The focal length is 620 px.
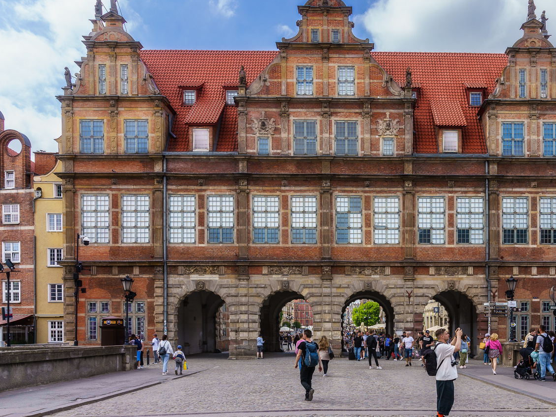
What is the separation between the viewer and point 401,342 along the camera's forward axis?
110 ft

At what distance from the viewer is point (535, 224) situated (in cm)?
3564

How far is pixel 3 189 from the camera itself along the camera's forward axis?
44.6 metres

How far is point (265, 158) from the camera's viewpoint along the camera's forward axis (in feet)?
119

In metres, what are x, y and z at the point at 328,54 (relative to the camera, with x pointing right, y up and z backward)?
(2.98, 9.12, -36.63)

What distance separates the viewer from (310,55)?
36831 millimetres

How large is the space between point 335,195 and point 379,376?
48.3ft

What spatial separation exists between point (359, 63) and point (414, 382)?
69.6 feet

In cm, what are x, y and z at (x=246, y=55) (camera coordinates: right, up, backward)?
(-213, 1056, -4304)

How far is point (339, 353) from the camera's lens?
117ft

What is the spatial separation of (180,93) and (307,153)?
388 inches

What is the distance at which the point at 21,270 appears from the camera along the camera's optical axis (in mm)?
43408

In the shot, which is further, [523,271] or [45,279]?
[45,279]

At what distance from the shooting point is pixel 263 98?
3647 cm

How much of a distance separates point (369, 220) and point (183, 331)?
14.0 m

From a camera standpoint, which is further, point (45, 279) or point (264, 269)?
point (45, 279)

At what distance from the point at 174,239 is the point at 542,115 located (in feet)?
75.1

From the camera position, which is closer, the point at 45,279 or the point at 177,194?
the point at 177,194

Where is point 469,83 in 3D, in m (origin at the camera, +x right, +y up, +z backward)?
(12.52, 8.18, -39.98)

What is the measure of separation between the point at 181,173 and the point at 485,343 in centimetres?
1924

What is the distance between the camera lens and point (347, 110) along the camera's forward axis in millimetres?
36424
